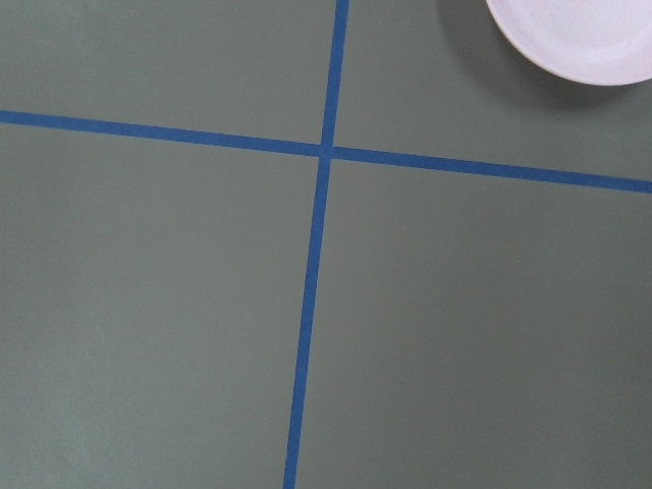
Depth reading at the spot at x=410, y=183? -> ~38 cm
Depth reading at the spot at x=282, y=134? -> ~38 cm
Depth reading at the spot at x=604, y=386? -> ~40 cm
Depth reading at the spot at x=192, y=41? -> ~38 cm
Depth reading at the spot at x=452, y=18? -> ~37 cm
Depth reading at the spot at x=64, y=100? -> ~38 cm
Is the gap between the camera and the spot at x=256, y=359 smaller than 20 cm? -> no
